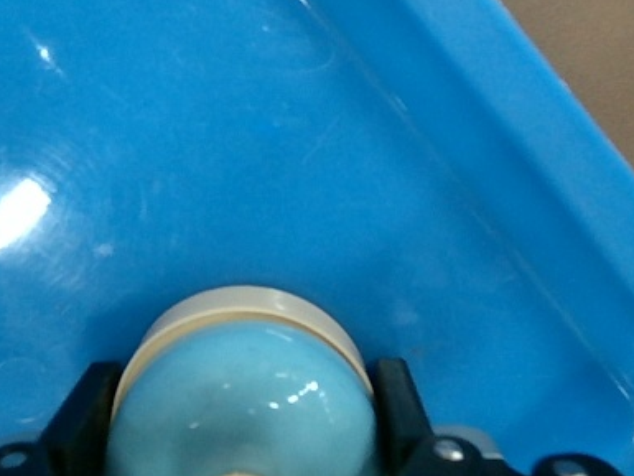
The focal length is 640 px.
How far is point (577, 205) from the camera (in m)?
0.124
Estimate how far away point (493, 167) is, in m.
0.135
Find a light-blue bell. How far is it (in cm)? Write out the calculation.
Location: (244, 415)
Edges: (111, 415), (374, 415)
Size in the image = 374 - 111 = 263 px
True size ≈ 5.2 cm
Depth = focal length · true size / size in the image = 640 · 5.2 / 263 = 12.7 cm
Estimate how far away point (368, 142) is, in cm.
15.1
